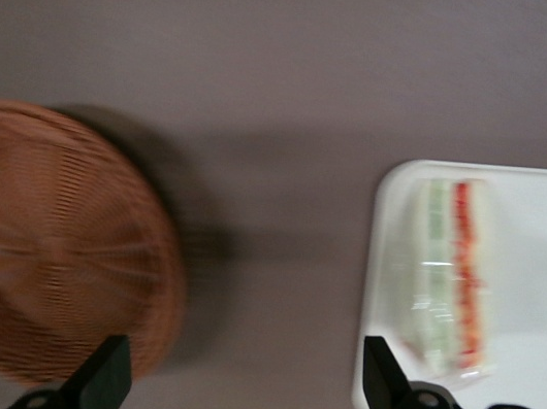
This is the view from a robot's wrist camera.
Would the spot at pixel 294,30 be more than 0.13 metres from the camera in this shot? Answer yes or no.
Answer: yes
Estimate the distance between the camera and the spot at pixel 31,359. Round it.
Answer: 0.43 metres
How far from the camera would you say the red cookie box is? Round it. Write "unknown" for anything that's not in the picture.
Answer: unknown
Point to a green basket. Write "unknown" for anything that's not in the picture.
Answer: unknown
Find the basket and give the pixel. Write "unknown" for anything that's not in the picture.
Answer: 46,240
